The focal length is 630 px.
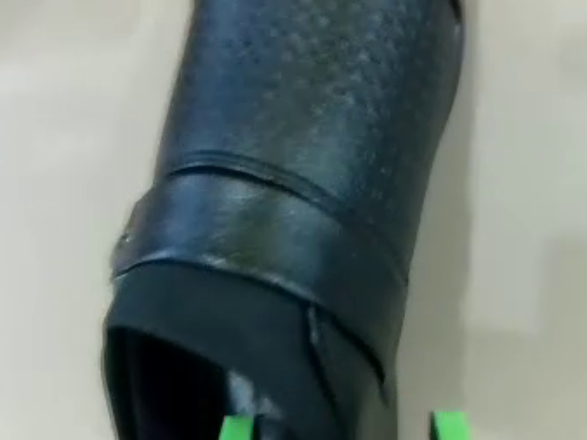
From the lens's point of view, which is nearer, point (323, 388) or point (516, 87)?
point (323, 388)

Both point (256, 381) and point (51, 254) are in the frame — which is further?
point (51, 254)

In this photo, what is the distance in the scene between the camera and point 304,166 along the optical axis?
0.466 feet

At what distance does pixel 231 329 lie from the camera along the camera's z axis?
12.5 centimetres

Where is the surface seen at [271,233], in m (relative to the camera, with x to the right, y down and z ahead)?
(-0.005, 0.003, 0.135)

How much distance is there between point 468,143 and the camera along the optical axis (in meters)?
0.19

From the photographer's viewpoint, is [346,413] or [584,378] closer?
[346,413]

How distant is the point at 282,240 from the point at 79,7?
17.3 cm

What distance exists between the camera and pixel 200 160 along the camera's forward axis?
147 mm

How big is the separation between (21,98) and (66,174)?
0.149ft

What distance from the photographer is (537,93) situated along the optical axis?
17.9 cm

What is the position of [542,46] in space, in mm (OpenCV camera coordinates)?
(74, -54, 176)

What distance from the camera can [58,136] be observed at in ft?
0.86

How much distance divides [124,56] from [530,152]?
158 mm

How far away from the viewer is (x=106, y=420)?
280 mm

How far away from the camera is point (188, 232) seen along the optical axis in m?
0.14

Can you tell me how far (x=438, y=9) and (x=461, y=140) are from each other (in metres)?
0.05
